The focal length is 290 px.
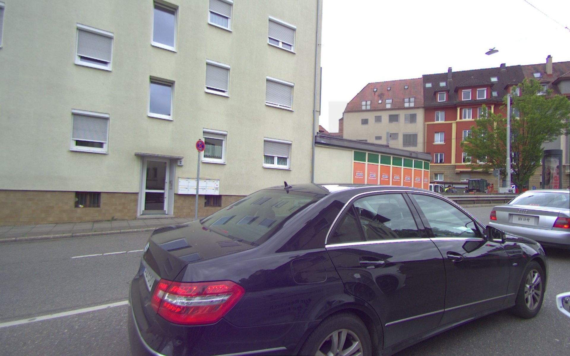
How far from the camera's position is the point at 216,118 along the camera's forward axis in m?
12.8

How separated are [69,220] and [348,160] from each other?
13.5 meters

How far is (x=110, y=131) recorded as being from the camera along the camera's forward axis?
10.7 metres

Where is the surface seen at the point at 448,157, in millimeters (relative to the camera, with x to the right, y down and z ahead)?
(25861, -3538, 46831)

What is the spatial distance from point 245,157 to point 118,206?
17.8ft

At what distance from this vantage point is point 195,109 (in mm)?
12351

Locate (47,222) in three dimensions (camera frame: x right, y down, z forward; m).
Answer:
(-7.86, 1.34, 9.60)

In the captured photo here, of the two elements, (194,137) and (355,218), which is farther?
(194,137)

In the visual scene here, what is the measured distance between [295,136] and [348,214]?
1198 centimetres

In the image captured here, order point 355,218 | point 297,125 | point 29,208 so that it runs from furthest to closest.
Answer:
point 297,125, point 29,208, point 355,218

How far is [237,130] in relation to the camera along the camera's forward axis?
525 inches

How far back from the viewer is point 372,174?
18278mm

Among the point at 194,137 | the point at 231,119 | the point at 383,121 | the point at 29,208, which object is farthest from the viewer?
the point at 383,121

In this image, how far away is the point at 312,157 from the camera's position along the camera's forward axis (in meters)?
15.8

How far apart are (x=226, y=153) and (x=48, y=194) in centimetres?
642

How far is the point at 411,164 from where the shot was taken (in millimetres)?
20457

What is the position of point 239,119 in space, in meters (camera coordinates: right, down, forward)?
(-2.20, -2.68, 13.38)

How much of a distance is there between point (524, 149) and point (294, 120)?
2292 cm

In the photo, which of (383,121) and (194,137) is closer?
(194,137)

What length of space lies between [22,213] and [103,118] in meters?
3.89

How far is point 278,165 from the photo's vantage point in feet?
48.4

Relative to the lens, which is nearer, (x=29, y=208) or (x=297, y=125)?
(x=29, y=208)

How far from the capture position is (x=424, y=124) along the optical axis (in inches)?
1899
